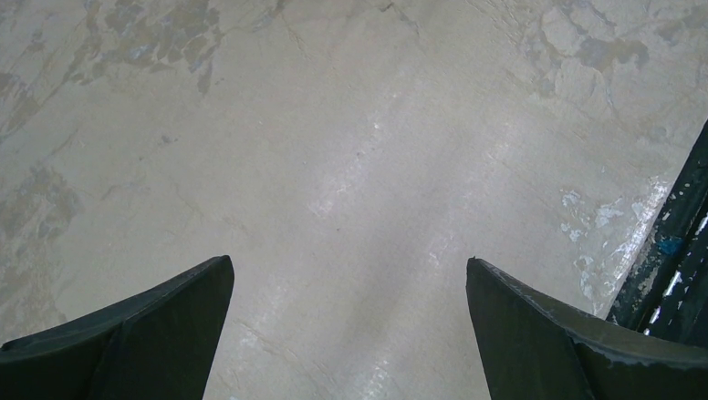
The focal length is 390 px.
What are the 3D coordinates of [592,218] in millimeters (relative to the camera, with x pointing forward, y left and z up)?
(262, -163, -12)

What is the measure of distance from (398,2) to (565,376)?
1.105ft

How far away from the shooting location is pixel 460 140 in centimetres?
29.7

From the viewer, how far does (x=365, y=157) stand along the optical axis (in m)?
0.311

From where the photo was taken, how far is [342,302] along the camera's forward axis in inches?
11.27

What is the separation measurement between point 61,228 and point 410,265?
12.38 inches

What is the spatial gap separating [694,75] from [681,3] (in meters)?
0.060

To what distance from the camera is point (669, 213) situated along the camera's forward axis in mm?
251

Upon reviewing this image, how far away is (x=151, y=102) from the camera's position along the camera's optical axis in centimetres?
37.3

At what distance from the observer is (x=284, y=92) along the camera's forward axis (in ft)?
1.124

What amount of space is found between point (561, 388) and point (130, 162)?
15.02 inches

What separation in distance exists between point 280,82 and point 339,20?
0.076m

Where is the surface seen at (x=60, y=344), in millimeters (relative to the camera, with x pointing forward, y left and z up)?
(73, 54, -27)

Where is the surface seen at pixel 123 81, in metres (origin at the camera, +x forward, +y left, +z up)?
(0.388, 0.224, 0.116)

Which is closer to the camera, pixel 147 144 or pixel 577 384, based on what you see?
pixel 577 384

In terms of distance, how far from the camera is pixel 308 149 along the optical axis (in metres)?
0.323

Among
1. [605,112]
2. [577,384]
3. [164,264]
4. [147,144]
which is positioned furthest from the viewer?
[147,144]

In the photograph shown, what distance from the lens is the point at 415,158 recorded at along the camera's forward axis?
30.1 cm

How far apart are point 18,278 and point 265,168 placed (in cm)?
24.7

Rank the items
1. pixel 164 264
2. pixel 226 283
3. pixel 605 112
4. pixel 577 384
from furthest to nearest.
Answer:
pixel 164 264, pixel 605 112, pixel 226 283, pixel 577 384

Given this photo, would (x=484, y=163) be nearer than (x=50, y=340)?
No

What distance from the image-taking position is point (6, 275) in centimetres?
36.1

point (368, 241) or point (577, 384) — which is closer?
point (577, 384)
